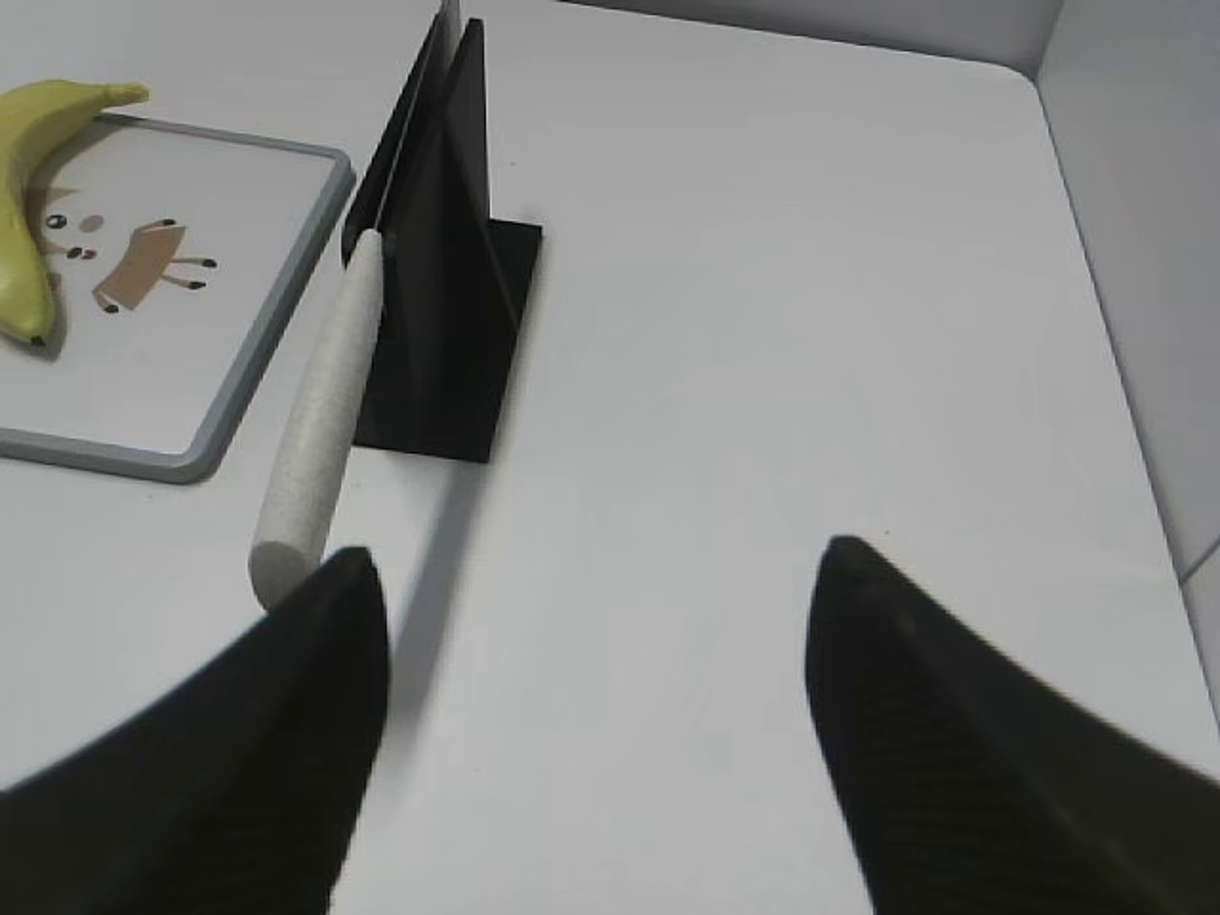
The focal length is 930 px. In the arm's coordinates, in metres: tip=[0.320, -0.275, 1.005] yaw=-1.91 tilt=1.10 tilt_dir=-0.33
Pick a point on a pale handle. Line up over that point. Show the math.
Pale handle: pixel (326, 408)
Going straight down, the gripper lands: below the picture
Error right in the picture ≈ -0.082 m
Error up in the picture ≈ 0.125 m
Picture right, in the arm's axes = (cos(yaw), sin(yaw)) = (cos(-1.91), sin(-1.91)) = (-0.333, -0.943)
Picture up, in the arm's axes = (-sin(yaw), cos(yaw)) = (0.943, -0.333)
Move = error right × picture right + error up × picture up = -0.082 × (-0.333, -0.943) + 0.125 × (0.943, -0.333) = (0.145, 0.036) m
New position = tip + move = (0.320, -0.275) + (0.145, 0.036) = (0.465, -0.239) m
Length of the move = √(0.145² + 0.036²) = 0.149 m
Lined up before the move (within 0.02 m)? 0.149 ≥ 0.02, so no
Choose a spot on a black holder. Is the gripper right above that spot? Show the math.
Black holder: pixel (448, 286)
Going straight down, the gripper lands: below the picture
Error right in the picture ≈ -0.065 m
Error up in the picture ≈ 0.247 m
Picture right, in the arm's axes = (cos(yaw), sin(yaw)) = (cos(-1.91), sin(-1.91)) = (-0.333, -0.943)
Picture up, in the arm's axes = (-sin(yaw), cos(yaw)) = (0.943, -0.333)
Move = error right × picture right + error up × picture up = -0.065 × (-0.333, -0.943) + 0.247 × (0.943, -0.333) = (0.255, -0.021) m
New position = tip + move = (0.320, -0.275) + (0.255, -0.021) = (0.575, -0.296) m
Length of the move = √(0.255² + (-0.021)²) = 0.256 m
Lined up (within 0.02 m)? 0.256 ≥ 0.02, so no
